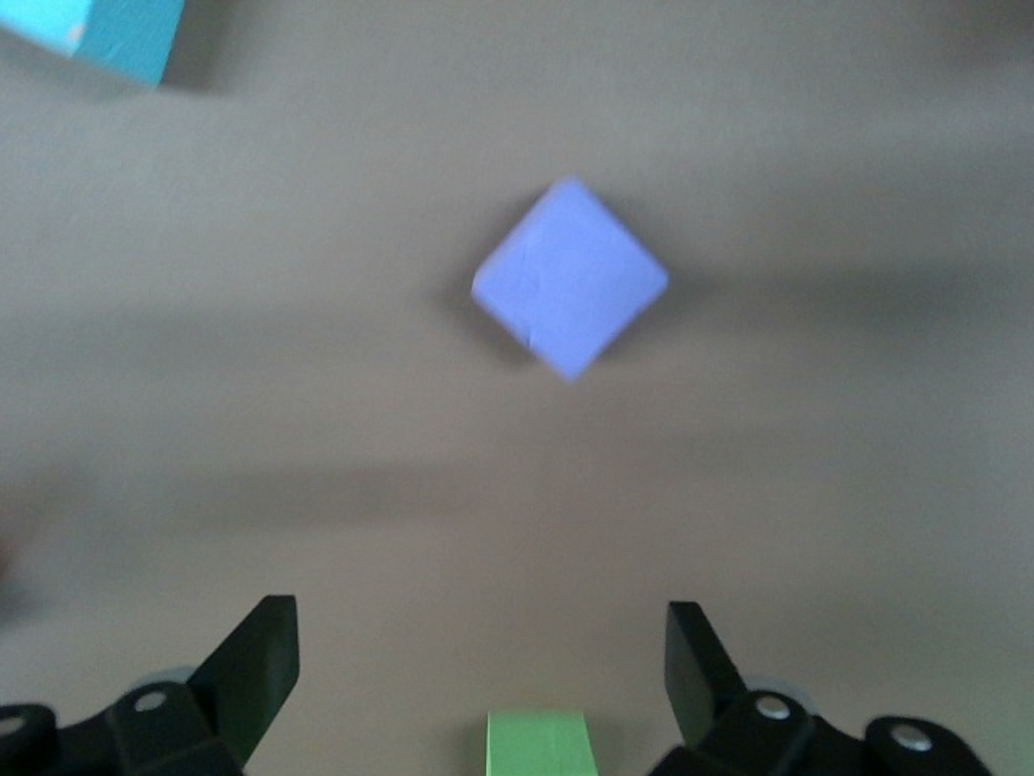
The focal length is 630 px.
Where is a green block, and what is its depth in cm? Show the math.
Location: (540, 744)
Opposite edges: (487, 743), (590, 743)
Apparent size = 590 - 487 = 103 px
Actual size: about 6.1 cm
Depth = focal length * actual size / apparent size = 630 * 6.1 / 103 = 37.3 cm
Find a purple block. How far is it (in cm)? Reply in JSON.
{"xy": [571, 278], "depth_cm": 25.6}
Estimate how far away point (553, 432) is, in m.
0.334
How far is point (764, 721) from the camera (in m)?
0.100
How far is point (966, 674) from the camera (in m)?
0.395
